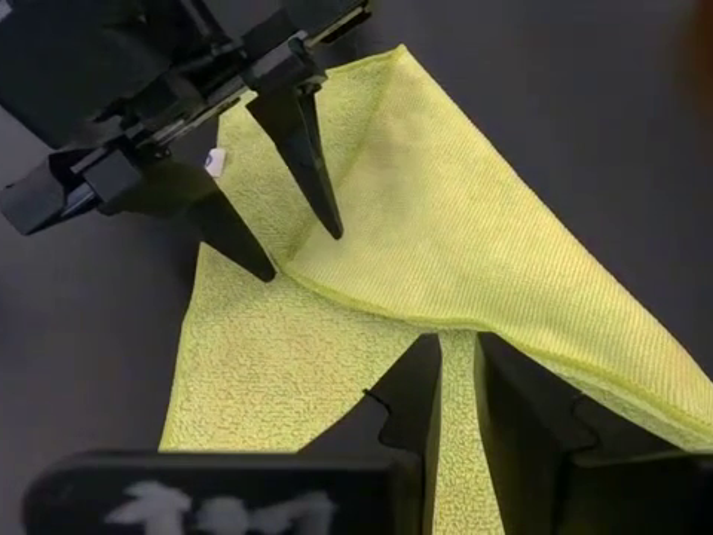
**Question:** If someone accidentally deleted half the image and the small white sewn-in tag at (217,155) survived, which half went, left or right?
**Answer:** right

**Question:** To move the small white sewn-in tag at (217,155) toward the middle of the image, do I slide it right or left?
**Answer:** right

